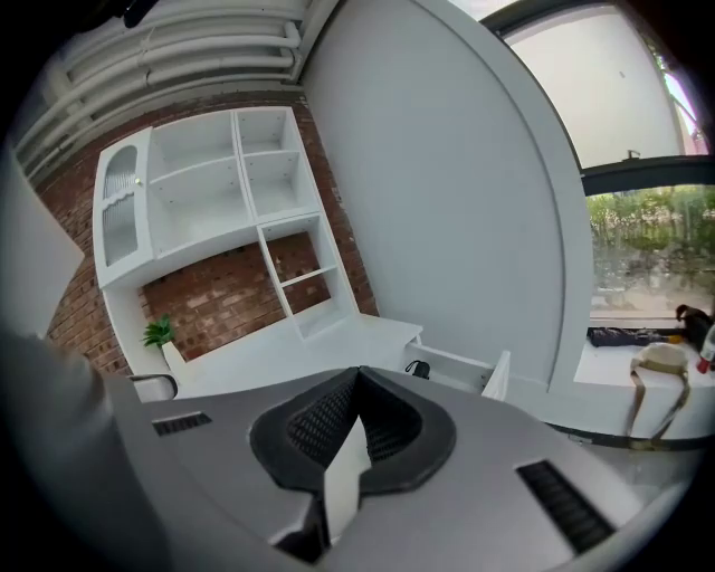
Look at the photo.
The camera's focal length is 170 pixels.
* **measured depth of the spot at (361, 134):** 0.766 meters
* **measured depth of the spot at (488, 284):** 0.574 meters
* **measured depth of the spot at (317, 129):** 1.041 meters
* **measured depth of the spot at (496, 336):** 0.600 meters
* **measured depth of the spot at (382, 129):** 0.658 meters
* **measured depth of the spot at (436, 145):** 0.522 meters
